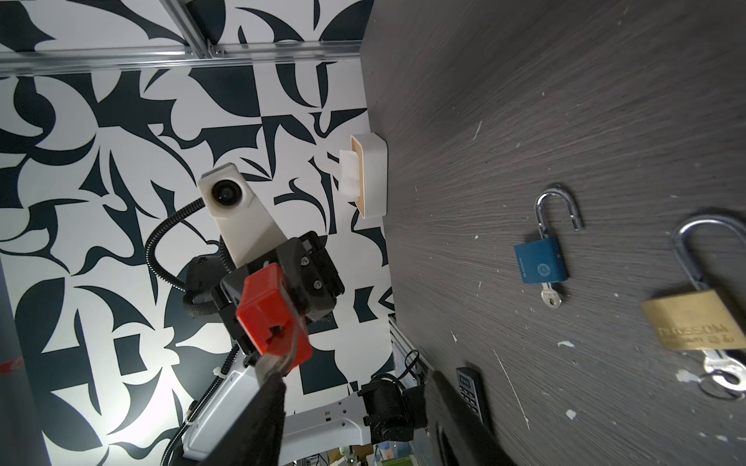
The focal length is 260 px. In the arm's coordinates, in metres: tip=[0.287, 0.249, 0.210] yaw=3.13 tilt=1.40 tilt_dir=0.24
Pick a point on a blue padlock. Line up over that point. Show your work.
Blue padlock: at (541, 262)
Where the gripper would land: right of the image
Offset right in the image ≈ -0.084 m
Offset up in the image ≈ -0.060 m
Image right, in the arm's axes = (cos(yaw), sin(yaw)) = (cos(3.13), sin(3.13)) = (-1.000, 0.012)
Image up, in the arm's axes = (-sin(yaw), cos(yaw)) = (-0.012, -1.000)
Move = offset right × image right + offset up × image up = -0.084 × (-1.000, 0.012) + (-0.060) × (-0.012, -1.000) = (0.085, 0.059) m
Target = tip + move = (0.287, 0.249) + (0.085, 0.059) = (0.372, 0.308) m
Distance to move = √(0.085² + 0.059²) = 0.103 m
Lined up to begin with (within 0.02 m)? 0.103 ≥ 0.02, so no
